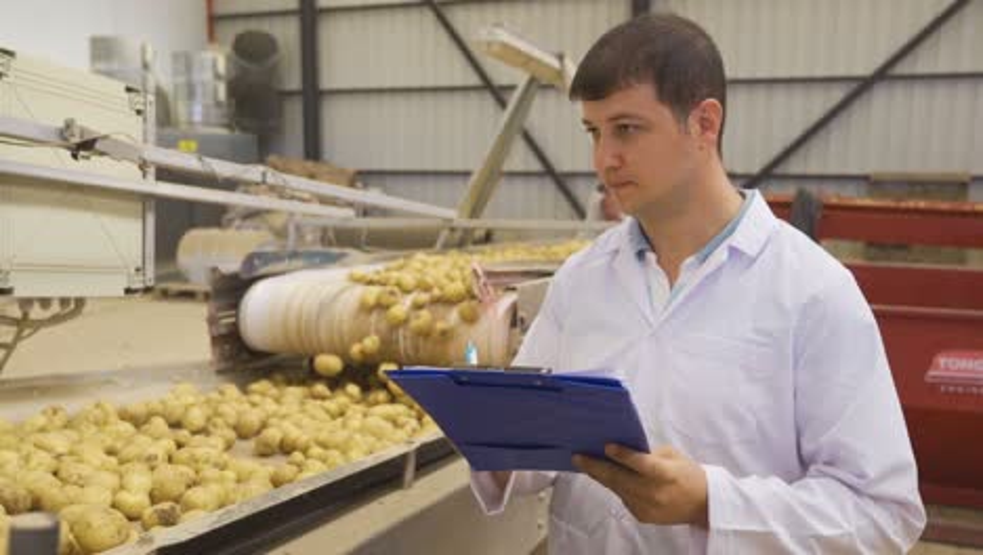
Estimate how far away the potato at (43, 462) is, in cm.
186.6
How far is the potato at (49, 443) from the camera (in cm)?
200.2
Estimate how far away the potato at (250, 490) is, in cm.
183.8
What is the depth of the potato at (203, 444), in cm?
217.0
